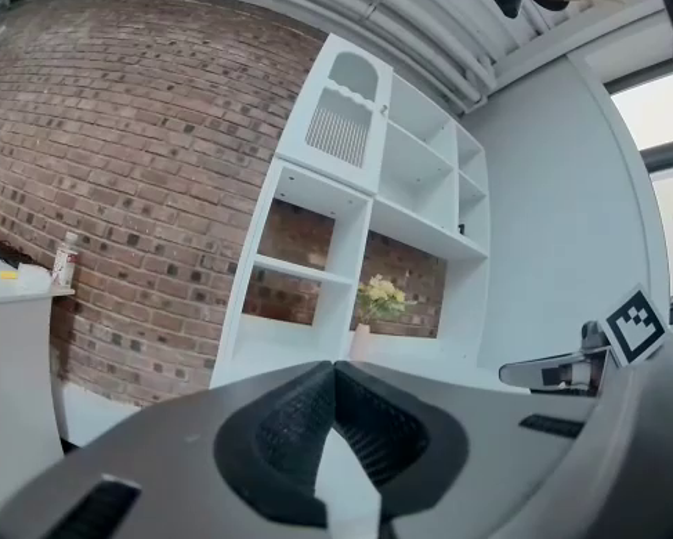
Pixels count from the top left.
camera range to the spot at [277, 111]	74.1 centimetres
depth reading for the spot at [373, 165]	55.4 centimetres
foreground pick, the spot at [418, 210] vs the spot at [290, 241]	the spot at [290, 241]
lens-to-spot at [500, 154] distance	113.0 centimetres
